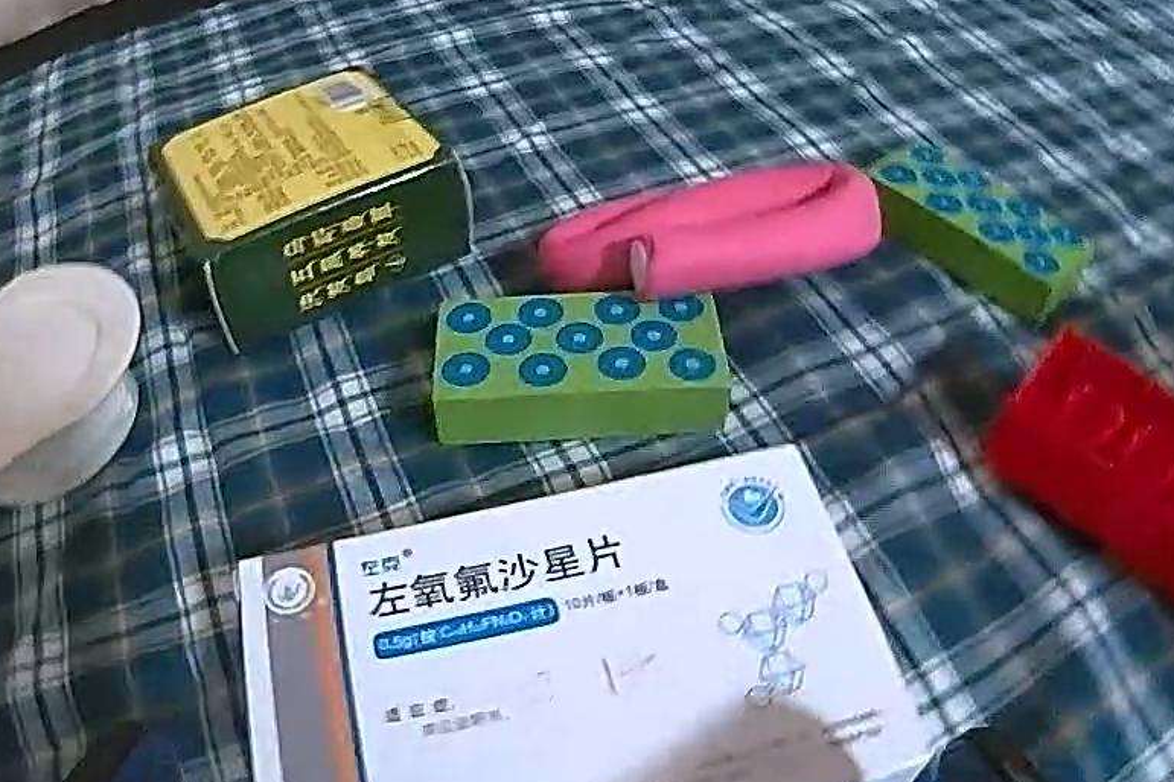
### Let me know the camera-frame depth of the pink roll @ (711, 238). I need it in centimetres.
Approx. 19 centimetres.

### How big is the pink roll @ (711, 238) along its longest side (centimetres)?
Approx. 8 centimetres.

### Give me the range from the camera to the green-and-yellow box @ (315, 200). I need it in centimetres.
Approx. 20 centimetres.

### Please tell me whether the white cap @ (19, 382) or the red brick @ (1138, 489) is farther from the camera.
The white cap.

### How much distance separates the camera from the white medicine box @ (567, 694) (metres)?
Approx. 0.14 metres.

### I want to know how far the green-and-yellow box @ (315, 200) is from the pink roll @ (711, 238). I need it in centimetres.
Approx. 9 centimetres.

